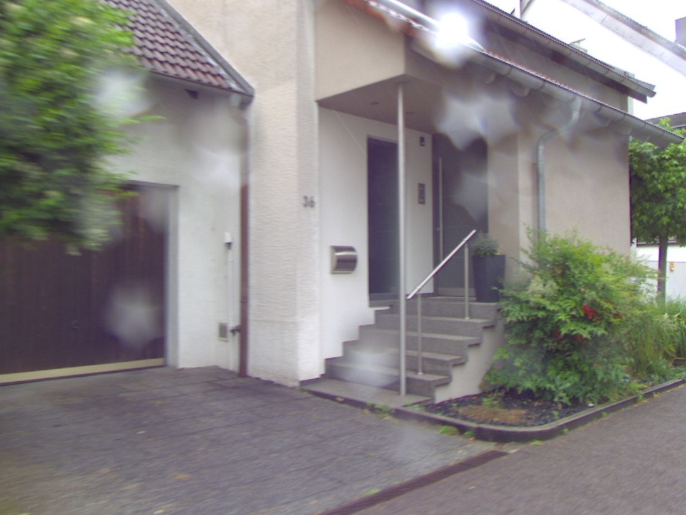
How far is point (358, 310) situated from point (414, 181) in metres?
2.07

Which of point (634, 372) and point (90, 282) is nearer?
point (90, 282)

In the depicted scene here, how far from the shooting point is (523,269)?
7578 mm

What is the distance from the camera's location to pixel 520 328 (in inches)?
275

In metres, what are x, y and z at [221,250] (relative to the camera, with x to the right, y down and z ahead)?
(-1.62, -0.09, 8.20)

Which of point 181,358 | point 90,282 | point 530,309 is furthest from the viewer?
point 181,358

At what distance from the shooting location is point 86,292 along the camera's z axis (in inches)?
286

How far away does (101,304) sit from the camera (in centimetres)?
742

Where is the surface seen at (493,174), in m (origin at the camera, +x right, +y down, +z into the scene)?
(1.93, -1.02, 8.21)

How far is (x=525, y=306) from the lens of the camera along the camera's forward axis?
688 cm

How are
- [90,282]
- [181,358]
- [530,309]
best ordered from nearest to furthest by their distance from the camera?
[530,309]
[90,282]
[181,358]

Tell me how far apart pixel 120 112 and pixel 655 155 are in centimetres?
881

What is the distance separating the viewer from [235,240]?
7993mm

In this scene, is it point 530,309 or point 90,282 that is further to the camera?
point 90,282

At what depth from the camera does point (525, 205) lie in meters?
8.02

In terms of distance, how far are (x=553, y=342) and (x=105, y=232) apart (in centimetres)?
531

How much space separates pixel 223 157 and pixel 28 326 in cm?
315

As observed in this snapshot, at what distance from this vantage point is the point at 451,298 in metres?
8.14

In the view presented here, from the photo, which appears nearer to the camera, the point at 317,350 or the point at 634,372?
the point at 317,350

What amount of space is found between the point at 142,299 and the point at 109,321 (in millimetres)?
523

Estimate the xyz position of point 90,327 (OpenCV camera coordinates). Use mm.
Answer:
(-3045, 811, 7286)

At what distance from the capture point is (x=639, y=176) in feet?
38.9

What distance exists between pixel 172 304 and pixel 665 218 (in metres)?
8.23
